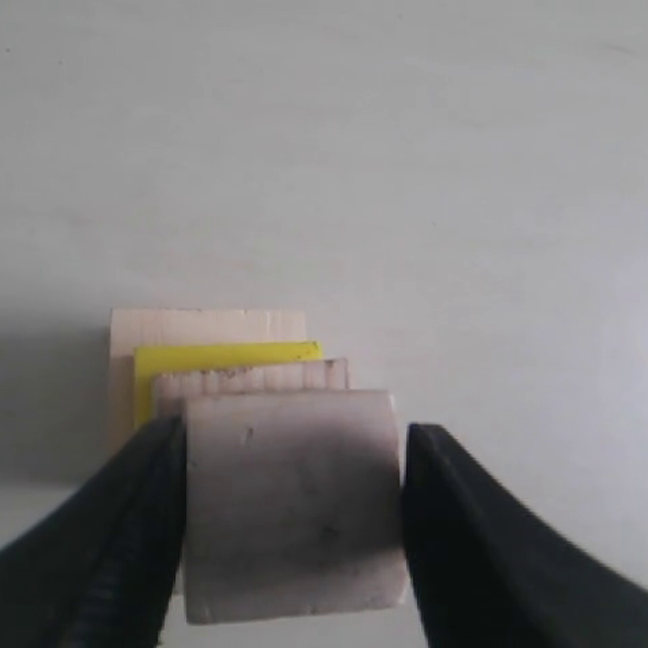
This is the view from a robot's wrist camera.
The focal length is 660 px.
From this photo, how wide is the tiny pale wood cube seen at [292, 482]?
36 millimeters.
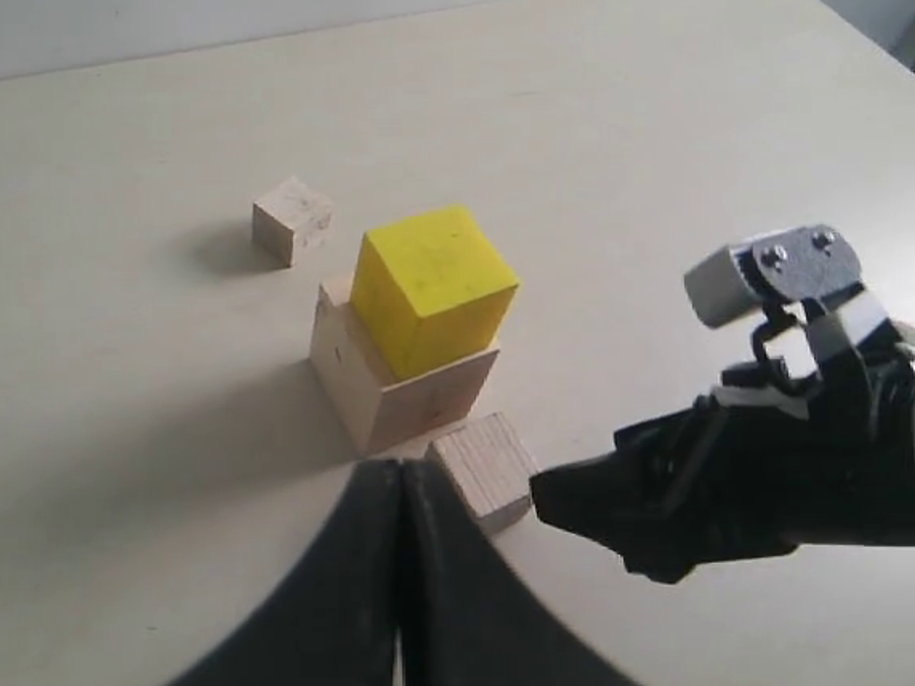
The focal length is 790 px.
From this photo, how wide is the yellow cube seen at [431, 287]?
82 millimeters.
